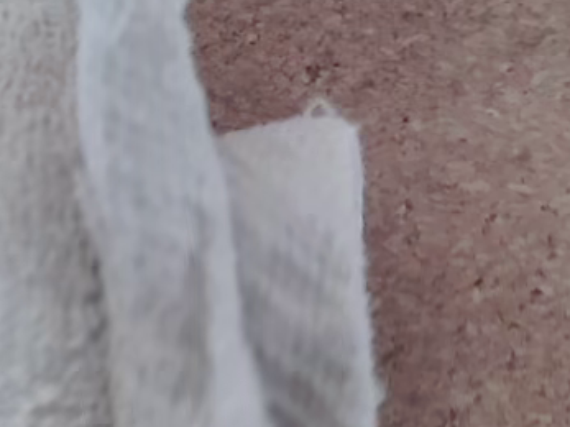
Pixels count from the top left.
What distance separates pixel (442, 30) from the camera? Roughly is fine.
4 in
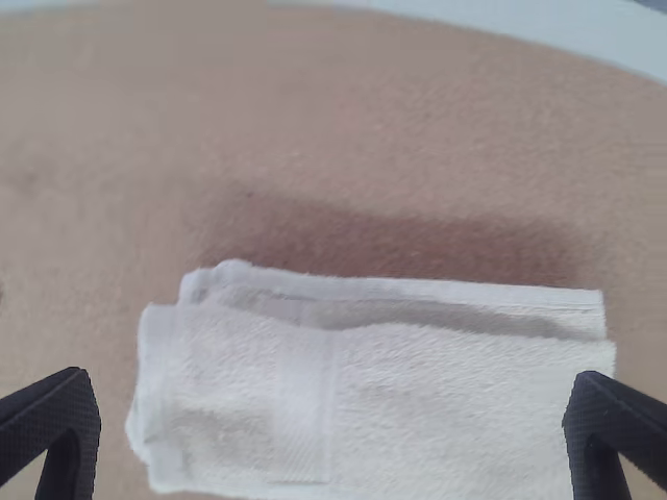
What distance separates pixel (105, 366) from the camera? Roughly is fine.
11 in
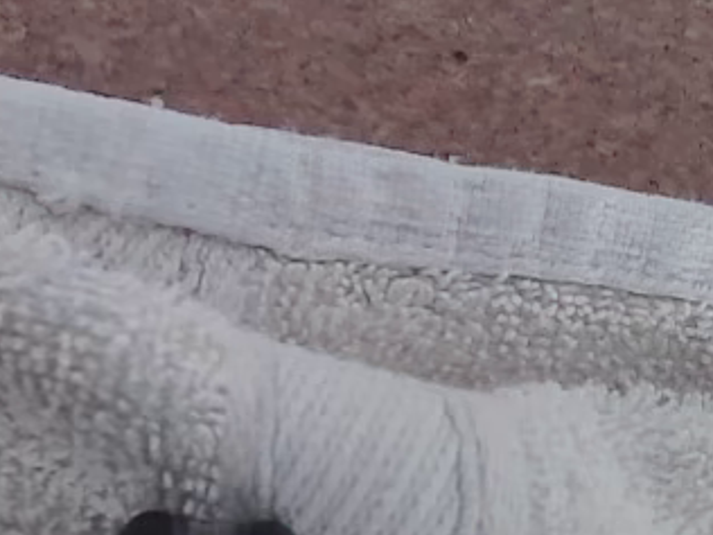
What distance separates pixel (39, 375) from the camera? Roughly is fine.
4 in
